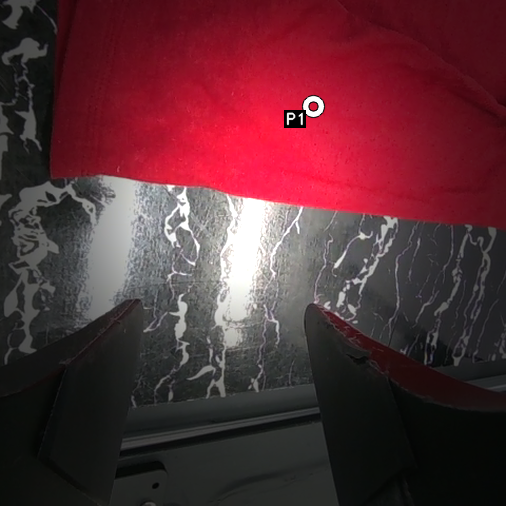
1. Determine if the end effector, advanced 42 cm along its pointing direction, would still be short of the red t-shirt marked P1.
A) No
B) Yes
A)
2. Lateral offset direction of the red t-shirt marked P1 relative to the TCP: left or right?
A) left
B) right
B)
